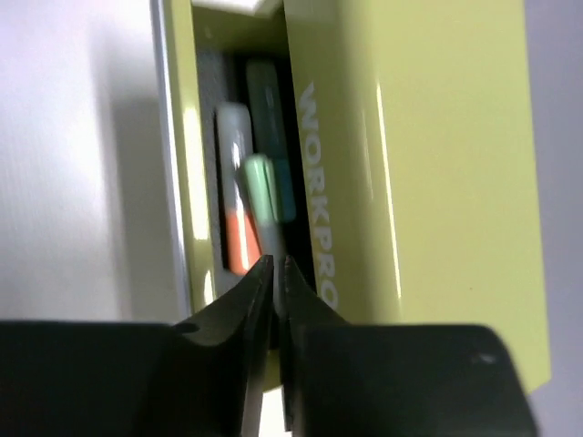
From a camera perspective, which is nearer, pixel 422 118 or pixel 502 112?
pixel 422 118

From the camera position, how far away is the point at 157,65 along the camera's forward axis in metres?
0.190

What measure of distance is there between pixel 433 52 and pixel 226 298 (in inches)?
6.54

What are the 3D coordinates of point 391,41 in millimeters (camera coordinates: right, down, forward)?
(48, -88, 171)

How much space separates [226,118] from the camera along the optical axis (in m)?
0.246

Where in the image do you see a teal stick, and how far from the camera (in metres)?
[269,101], 0.254 metres

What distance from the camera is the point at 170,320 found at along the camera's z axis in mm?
320

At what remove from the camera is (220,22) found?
22.1cm

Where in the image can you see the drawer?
(205, 137)

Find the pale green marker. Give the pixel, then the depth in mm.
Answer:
[260,191], 244 mm

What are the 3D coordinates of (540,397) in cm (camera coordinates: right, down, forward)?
(28.8, 20.1, 40.8)

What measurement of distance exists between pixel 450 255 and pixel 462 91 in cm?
9.0

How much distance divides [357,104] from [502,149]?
0.333ft

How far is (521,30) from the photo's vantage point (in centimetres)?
21.8

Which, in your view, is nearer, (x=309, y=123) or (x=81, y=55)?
(x=309, y=123)

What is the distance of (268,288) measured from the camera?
0.122 metres

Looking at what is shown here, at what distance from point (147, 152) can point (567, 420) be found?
1.810ft

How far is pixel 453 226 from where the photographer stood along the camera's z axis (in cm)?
19.1

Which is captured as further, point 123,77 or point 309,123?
point 123,77

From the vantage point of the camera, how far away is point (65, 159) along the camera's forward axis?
0.922 feet
